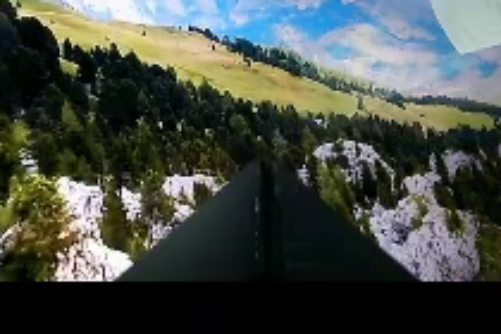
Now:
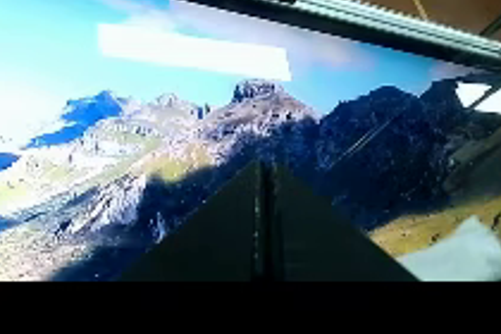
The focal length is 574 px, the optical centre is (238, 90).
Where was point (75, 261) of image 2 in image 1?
out of view
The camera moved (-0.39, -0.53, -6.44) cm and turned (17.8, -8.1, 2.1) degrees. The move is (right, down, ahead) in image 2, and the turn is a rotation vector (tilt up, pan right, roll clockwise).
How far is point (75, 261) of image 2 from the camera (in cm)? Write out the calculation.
Match in image 1: out of view, so can't triangulate
Estimated depth ≈ 55.6 cm
